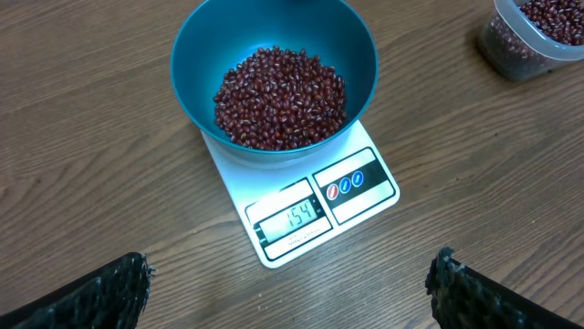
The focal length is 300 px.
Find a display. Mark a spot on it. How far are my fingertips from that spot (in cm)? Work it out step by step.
Where the fingertips would meet: at (289, 270), depth ≈ 9.5 cm
Display: at (298, 215), depth ≈ 28.7 cm
Ahead = object depth − fingertip depth = 28.7 − 9.5 = 19.2 cm
Right of the fingertips ≈ 0.7 cm
Down from the fingertips ≈ 1.4 cm
Distance = √(ahead² + right² + down²) = √(19.2² + 0.7² + 1.4²) = 19.3 cm
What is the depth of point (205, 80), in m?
0.285
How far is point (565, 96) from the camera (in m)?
0.357
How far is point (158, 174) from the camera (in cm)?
31.4
